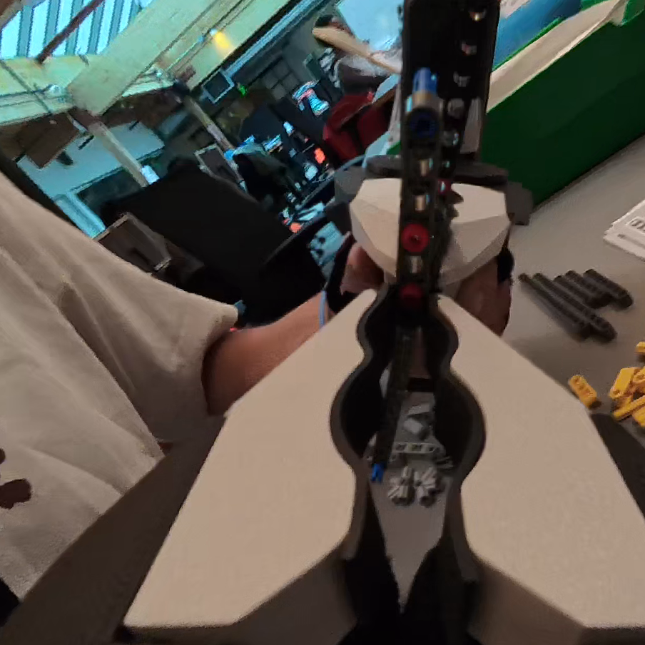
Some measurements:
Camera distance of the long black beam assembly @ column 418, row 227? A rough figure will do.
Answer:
5 in
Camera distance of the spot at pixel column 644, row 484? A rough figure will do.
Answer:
3 in
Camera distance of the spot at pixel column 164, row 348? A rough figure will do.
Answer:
19 in
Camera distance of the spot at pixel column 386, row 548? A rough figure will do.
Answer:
12 in
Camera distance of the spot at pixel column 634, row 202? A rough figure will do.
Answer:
16 in
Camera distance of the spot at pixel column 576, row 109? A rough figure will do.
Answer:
19 in
